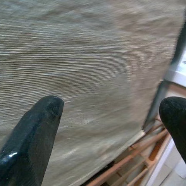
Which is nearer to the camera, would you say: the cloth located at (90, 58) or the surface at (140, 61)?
The cloth located at (90, 58).
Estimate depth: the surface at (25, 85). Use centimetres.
12 cm.
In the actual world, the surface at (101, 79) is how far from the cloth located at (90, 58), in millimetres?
32 mm.
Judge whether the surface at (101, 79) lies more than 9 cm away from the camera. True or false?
True.
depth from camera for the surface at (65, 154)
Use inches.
7 in.
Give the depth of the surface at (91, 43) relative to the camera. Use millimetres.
147 mm.
